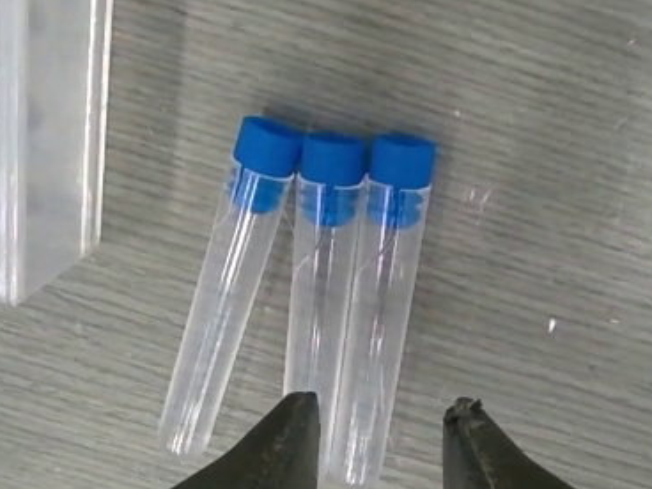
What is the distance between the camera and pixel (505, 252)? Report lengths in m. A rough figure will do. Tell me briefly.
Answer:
The depth of pixel (505, 252) is 0.16 m.
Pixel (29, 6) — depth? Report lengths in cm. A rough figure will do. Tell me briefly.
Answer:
From the viewpoint of this photo, pixel (29, 6) is 13 cm away.
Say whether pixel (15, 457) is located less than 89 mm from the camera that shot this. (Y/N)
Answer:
N
